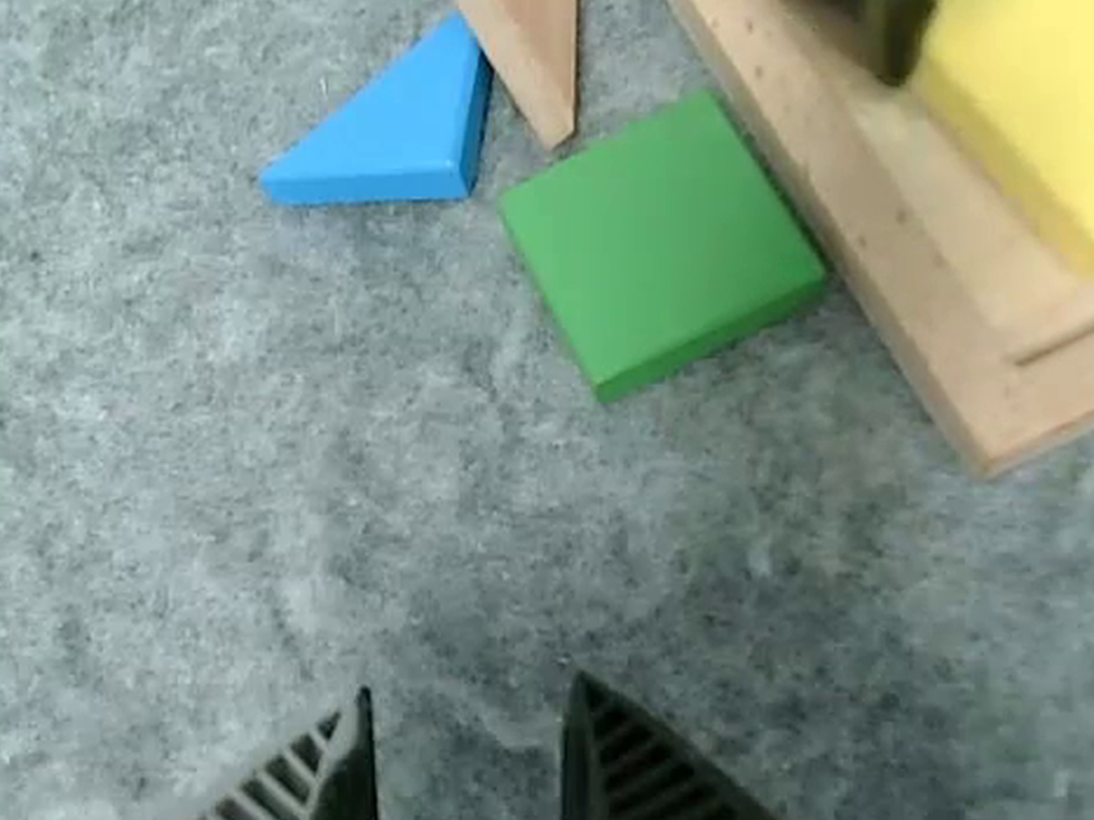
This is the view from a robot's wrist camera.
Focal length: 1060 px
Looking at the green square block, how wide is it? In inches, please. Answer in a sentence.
The physical width of the green square block comes out to 1.3 inches.
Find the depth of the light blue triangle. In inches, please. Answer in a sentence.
The range from the camera to the light blue triangle is 6.4 inches.
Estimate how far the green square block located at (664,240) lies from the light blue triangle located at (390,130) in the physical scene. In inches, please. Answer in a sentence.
The green square block lies at a distance from the light blue triangle of about 1.9 inches.
